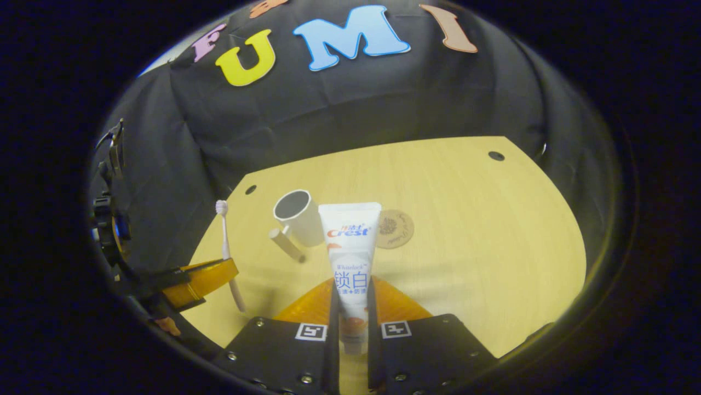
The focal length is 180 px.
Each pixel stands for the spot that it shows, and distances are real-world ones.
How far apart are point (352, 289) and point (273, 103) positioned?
2.531 ft

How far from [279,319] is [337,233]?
0.07 meters

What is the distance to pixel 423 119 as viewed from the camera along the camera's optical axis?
509mm

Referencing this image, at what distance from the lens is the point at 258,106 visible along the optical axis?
559mm

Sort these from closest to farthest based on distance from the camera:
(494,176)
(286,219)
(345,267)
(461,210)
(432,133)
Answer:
1. (345,267)
2. (286,219)
3. (461,210)
4. (494,176)
5. (432,133)

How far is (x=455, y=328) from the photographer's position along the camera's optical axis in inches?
2.27

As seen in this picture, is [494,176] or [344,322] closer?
[344,322]

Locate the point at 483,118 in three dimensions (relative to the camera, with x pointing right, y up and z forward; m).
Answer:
(0.507, 0.402, 0.428)

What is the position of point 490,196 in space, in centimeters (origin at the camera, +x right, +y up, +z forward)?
(31.3, 4.6, 29.9)

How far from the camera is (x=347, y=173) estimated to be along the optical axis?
0.52 meters

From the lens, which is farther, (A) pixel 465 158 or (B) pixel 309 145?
(B) pixel 309 145

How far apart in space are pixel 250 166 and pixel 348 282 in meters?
0.93

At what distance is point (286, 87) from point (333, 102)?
20.9 cm

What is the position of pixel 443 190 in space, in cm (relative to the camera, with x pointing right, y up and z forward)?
(21.5, 6.2, 35.6)

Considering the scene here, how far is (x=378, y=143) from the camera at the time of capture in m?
0.63

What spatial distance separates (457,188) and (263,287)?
46.2 cm

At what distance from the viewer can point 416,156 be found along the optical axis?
492 millimetres

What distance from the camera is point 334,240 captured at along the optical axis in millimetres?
110

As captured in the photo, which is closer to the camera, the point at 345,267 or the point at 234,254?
the point at 345,267

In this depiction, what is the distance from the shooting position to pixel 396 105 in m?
0.49

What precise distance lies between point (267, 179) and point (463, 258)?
70.6cm

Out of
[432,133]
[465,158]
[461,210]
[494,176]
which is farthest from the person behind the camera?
[432,133]

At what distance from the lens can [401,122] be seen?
21.17 inches
